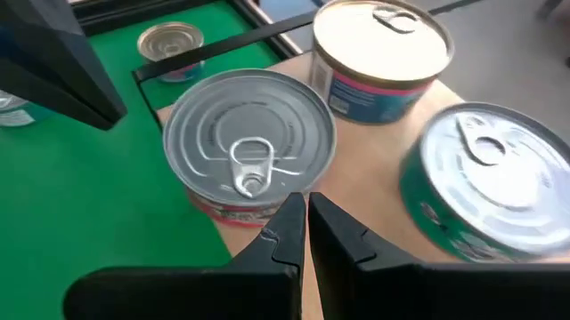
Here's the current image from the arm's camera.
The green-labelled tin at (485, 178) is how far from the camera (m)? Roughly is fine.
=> 0.14
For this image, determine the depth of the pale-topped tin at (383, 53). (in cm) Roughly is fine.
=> 17
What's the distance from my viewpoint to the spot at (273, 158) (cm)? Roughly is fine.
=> 14
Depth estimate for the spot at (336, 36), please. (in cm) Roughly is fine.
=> 17
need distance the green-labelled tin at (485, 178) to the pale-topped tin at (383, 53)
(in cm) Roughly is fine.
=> 9
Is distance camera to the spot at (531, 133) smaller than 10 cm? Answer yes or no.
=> No.
